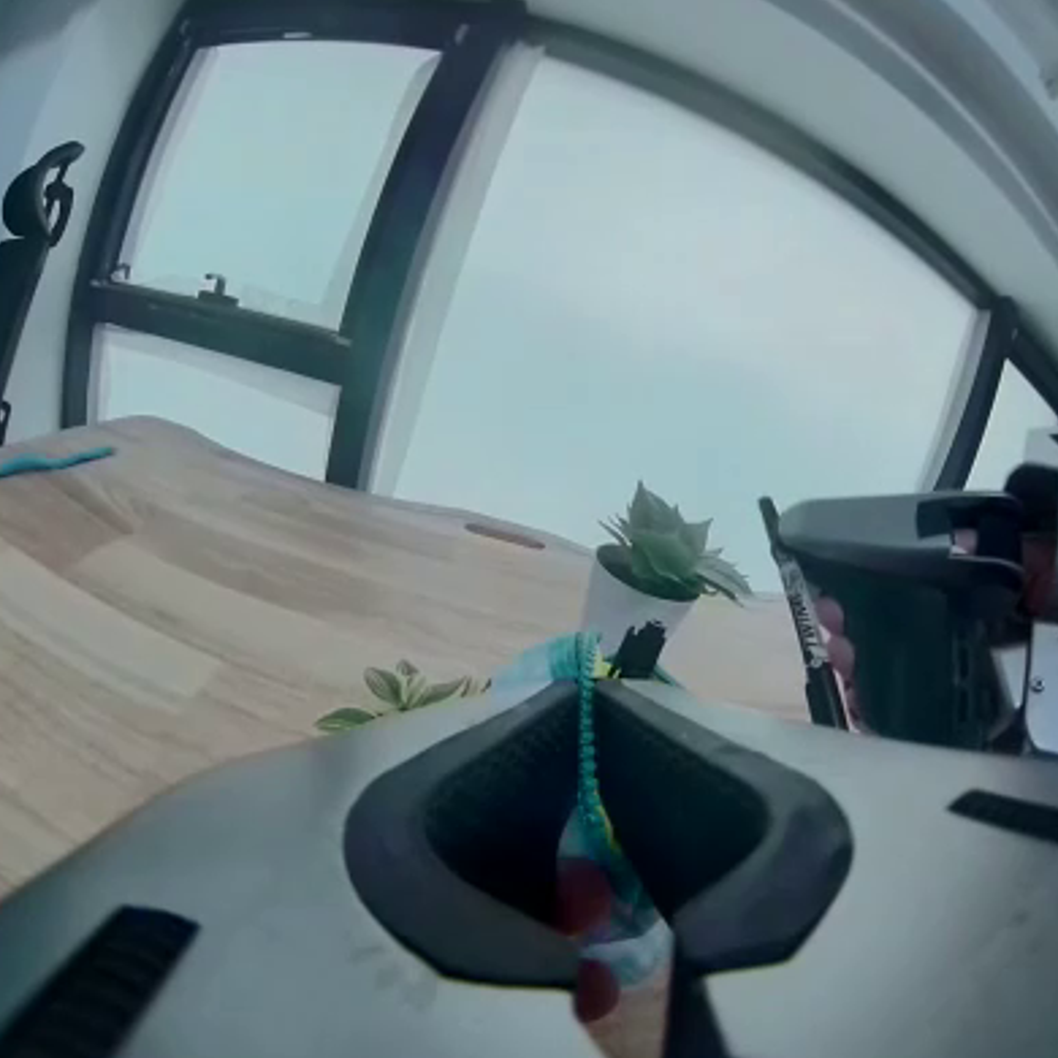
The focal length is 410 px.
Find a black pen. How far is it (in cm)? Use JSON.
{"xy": [823, 687], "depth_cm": 13.6}
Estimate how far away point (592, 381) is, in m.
0.924
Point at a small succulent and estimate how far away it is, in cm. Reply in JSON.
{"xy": [660, 557], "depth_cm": 35.4}
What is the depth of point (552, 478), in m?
0.976
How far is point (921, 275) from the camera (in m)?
0.926
